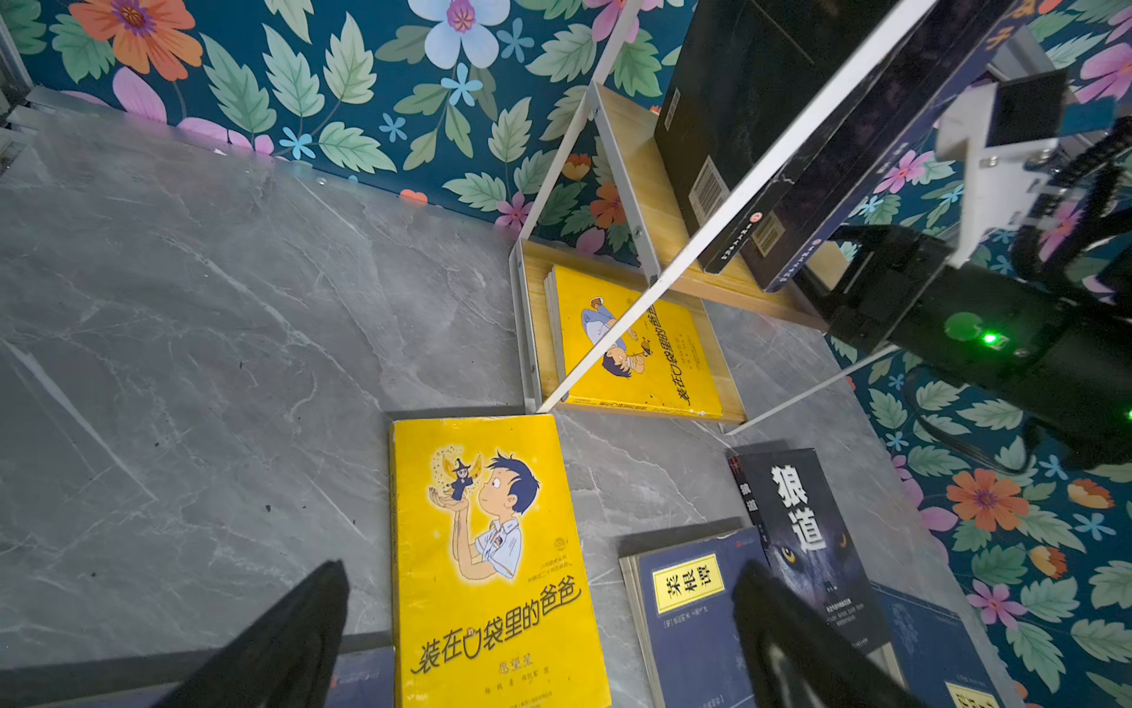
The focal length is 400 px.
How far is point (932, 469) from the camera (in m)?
0.69
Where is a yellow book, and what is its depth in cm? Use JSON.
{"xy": [493, 608], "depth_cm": 28.8}
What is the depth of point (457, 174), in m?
0.48
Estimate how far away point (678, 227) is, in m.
0.27
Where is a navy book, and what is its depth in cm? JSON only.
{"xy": [681, 579], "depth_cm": 36.2}
